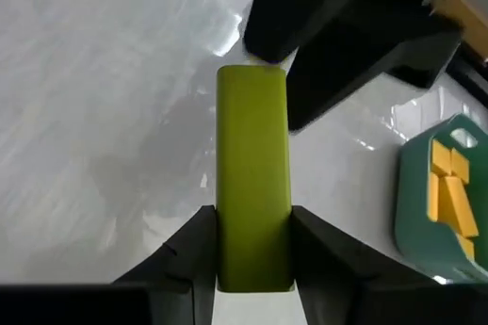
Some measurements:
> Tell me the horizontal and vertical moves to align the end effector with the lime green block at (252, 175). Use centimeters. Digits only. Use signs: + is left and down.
(+0.0, -2.0)
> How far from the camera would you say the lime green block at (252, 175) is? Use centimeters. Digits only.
9.8
